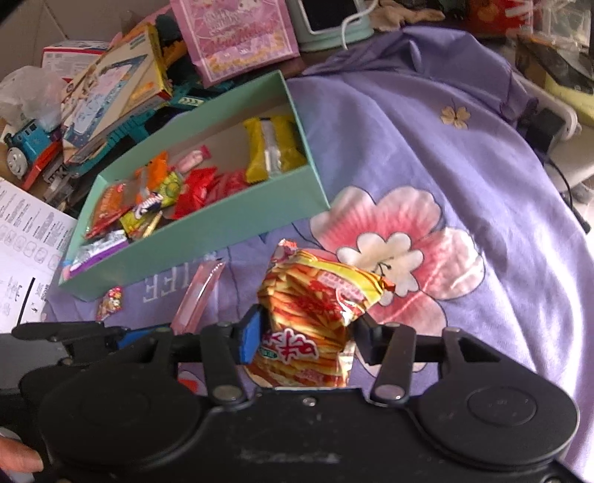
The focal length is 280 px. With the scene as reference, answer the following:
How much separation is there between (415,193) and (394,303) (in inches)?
4.18

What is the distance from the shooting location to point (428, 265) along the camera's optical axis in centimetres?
19.6

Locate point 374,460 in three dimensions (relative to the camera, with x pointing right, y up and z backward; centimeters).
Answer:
(1.2, -3.8, -3.7)

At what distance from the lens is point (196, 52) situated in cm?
39.0

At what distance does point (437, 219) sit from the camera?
0.702 ft

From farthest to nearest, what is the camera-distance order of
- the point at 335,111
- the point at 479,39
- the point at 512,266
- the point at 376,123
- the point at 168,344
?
the point at 479,39 → the point at 335,111 → the point at 376,123 → the point at 512,266 → the point at 168,344

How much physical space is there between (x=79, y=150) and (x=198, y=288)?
20.93 inches

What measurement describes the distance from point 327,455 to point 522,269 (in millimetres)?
212

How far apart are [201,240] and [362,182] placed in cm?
16.6

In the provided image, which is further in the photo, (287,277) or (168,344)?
(287,277)

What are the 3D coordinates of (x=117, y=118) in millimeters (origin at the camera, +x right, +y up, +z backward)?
(-396, 262, -426)

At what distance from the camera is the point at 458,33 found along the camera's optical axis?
0.280m

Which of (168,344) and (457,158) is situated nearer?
(168,344)

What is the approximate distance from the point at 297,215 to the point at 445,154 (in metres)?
0.163

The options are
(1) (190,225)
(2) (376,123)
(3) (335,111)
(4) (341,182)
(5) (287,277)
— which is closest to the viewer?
(5) (287,277)

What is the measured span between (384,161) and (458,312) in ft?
0.528

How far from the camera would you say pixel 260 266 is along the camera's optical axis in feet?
0.796

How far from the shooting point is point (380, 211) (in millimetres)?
233

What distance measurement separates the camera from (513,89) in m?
0.246

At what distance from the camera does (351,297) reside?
12.2 centimetres

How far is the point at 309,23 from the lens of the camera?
1.379ft

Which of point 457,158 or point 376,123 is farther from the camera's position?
point 376,123

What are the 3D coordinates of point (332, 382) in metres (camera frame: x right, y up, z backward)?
(0.012, -0.065, -0.119)
